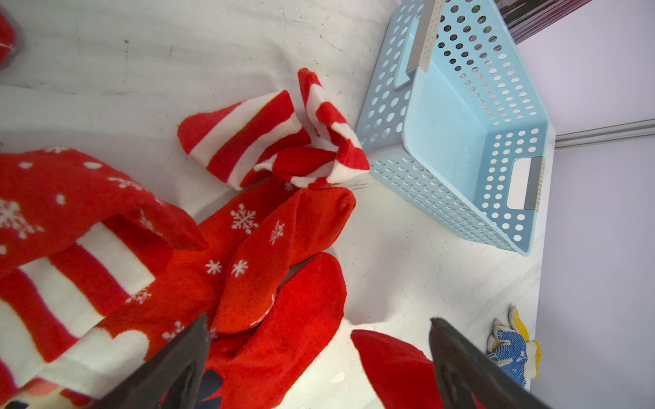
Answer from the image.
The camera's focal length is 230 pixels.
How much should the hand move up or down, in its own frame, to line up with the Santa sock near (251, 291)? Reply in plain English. The up/down offset of the Santa sock near (251, 291) from the tool axis, in the gripper frame, is 1.1 inches down.
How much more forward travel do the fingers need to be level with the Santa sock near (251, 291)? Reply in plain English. The approach depth from the fingertips to the Santa sock near (251, 291) is about 1.8 inches.
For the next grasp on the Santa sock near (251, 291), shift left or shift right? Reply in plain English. To reach the Santa sock near (251, 291), the hand has to go left.
